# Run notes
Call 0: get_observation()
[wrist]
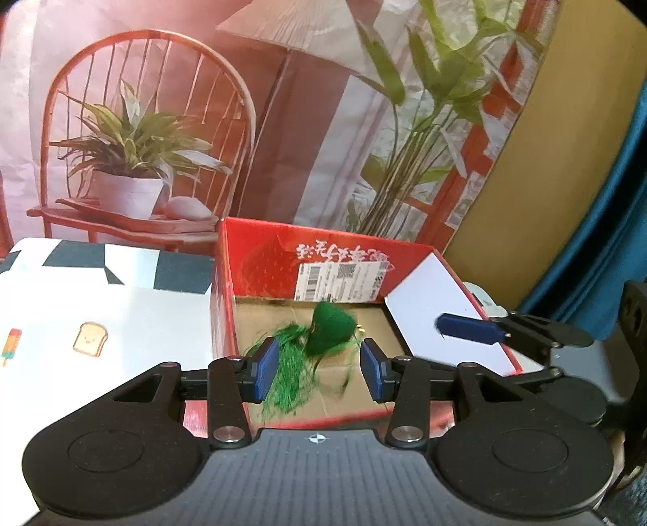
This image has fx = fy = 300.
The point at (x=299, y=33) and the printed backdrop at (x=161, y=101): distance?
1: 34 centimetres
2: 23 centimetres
2
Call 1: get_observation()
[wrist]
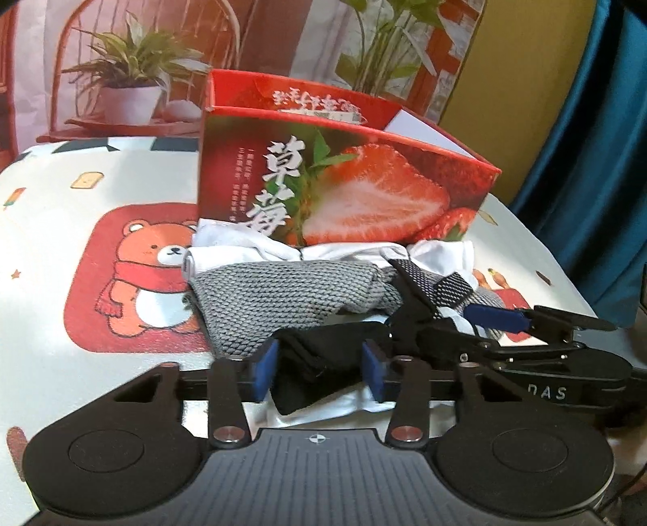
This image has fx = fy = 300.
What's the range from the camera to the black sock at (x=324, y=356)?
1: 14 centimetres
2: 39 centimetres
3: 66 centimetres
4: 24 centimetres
1
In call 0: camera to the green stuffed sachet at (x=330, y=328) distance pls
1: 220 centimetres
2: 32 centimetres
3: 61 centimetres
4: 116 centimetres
2
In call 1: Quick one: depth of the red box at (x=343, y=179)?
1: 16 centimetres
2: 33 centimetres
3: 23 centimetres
3
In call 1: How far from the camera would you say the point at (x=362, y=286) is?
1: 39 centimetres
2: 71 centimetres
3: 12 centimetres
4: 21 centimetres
4
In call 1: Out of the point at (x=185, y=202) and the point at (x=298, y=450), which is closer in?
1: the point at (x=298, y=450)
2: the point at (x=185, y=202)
1
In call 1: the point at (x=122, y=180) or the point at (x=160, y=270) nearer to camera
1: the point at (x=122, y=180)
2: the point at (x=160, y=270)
2
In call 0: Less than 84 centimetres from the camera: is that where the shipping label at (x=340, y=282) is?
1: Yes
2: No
1
